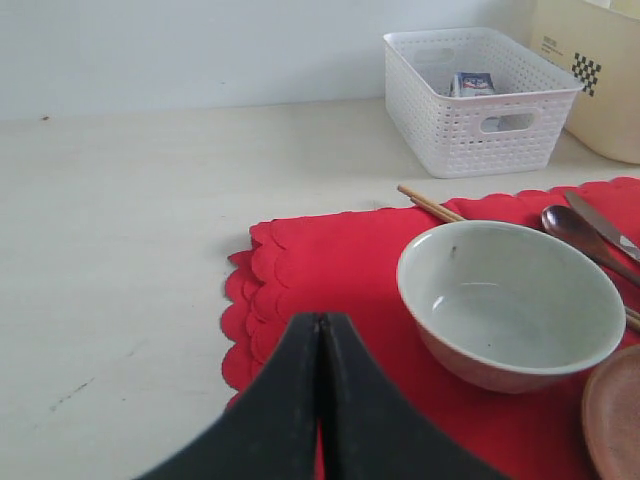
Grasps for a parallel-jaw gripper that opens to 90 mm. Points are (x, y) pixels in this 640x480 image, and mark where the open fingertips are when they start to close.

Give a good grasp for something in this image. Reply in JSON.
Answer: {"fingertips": [[381, 342], [439, 329]]}

